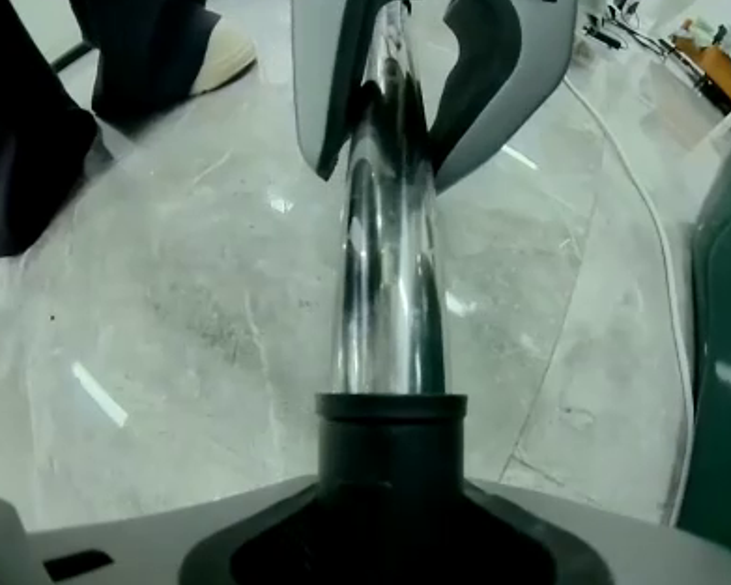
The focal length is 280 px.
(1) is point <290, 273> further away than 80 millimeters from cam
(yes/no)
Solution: yes
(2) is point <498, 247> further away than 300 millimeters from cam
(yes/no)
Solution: no
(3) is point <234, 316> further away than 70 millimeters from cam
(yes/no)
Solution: yes
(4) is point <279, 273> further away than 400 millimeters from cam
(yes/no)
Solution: no
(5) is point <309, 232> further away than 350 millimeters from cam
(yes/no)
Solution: no
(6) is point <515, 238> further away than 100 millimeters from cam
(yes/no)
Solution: yes
